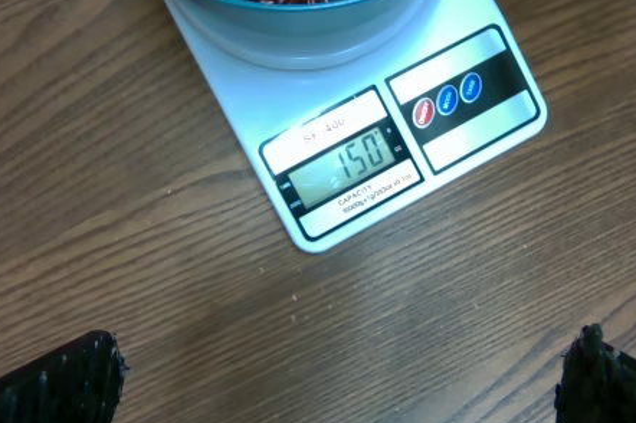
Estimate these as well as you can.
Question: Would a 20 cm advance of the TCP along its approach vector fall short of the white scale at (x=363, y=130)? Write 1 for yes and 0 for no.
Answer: 0

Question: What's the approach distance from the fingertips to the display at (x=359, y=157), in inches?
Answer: 5.9

